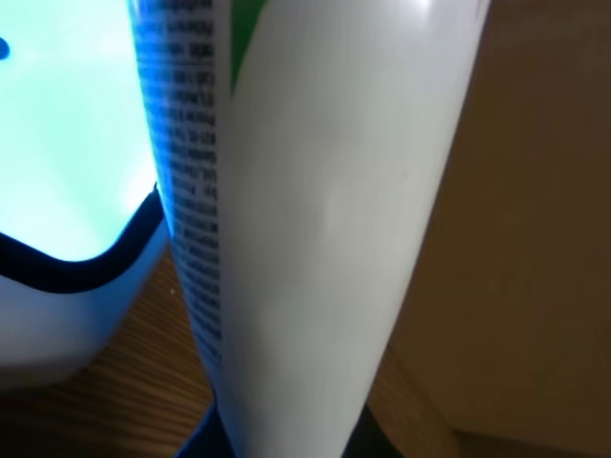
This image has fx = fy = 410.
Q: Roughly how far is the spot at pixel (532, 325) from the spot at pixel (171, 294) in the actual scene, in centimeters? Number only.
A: 29.1
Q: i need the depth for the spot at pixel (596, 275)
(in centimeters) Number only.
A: 27.6
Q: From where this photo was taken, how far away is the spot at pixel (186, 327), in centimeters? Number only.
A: 18.7
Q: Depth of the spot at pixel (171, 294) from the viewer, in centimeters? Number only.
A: 18.1
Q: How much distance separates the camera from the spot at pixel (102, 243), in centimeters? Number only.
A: 8.4
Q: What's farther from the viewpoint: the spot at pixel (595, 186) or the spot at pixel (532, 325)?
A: spot at pixel (532, 325)
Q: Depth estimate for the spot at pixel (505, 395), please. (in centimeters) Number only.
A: 44.3
